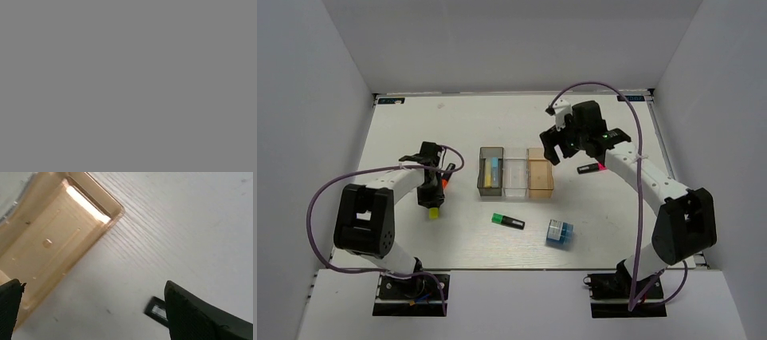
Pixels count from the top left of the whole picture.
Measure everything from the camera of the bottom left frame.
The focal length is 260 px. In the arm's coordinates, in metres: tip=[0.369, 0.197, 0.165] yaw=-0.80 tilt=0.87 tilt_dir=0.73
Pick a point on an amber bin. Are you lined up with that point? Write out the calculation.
Amber bin: pixel (33, 236)
Spot straight below the gripper: (91, 268)
Gap right in the picture ≈ -0.066 m
Gap up in the picture ≈ 0.037 m
Picture right, in the arm's axes = (cos(yaw), sin(yaw)) = (cos(-0.80), sin(-0.80)) = (0.697, -0.717)
Picture up, in the arm's axes = (-sin(yaw), cos(yaw)) = (0.717, 0.697)
Move = gap right × picture right + gap up × picture up = -0.066 × (0.697, -0.717) + 0.037 × (0.717, 0.697) = (-0.019, 0.073) m
Target = tip + move = (0.369, 0.197) + (-0.019, 0.073) = (0.350, 0.270) m
Distance to move = √((-0.019)² + 0.073²) = 0.075 m
Lined up (within 0.02 m)? 0.075 ≥ 0.02, so no
